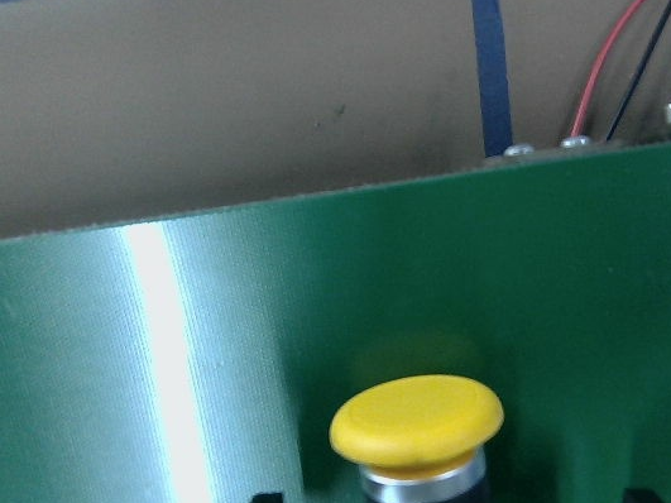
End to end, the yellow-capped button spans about 4.0 cm.
